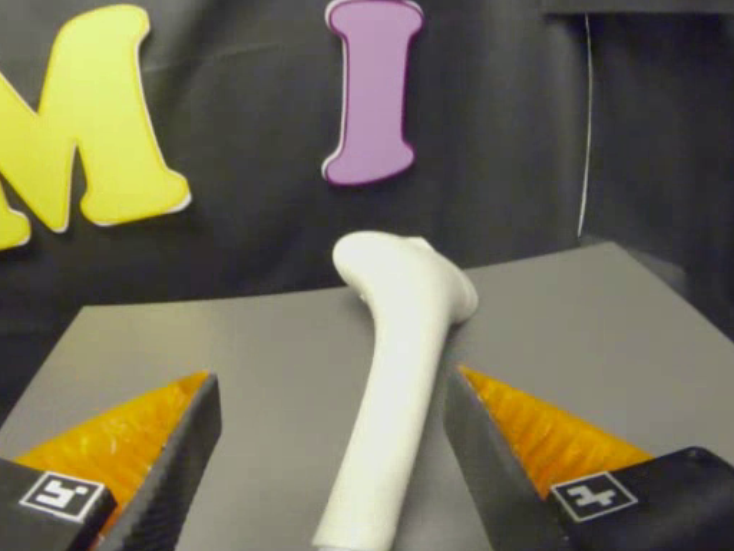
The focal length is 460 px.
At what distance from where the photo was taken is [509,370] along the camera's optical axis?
283 mm

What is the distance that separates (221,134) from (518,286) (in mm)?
410

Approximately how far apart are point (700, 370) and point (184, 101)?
23.95 inches

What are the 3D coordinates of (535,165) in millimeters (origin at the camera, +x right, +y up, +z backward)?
(238, 167, -599)

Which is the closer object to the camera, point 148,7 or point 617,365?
point 617,365

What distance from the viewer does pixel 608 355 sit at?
279mm

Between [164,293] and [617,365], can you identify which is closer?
[617,365]

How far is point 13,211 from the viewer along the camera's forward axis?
514 mm

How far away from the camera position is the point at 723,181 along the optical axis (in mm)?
419

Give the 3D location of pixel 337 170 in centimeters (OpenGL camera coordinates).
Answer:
(-3.9, 15.9, -59.7)

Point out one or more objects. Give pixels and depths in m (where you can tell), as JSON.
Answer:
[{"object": "grey desk", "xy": [644, 349], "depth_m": 0.275}, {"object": "garment steamer", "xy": [393, 393]}]

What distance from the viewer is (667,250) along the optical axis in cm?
54.1

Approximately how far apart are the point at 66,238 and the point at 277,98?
384 millimetres

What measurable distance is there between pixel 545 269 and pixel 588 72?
355 millimetres

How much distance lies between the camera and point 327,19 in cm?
46.7

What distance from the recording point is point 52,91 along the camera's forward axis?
0.441m

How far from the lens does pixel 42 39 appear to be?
1.305 feet

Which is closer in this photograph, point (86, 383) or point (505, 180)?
point (86, 383)
